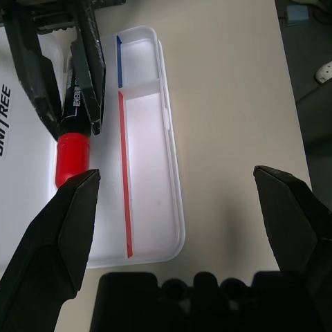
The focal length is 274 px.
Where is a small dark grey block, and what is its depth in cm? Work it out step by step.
Position in the image: (298, 10)
Edges: (286, 14), (307, 14)
Size in pixels = 307 - 286 = 21 px
True size ~ 7.6 cm
Depth = focal length * true size / size in pixels = 274 * 7.6 / 21 = 99.2 cm
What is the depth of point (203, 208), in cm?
19.0
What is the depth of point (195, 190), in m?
0.196
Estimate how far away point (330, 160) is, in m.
0.833
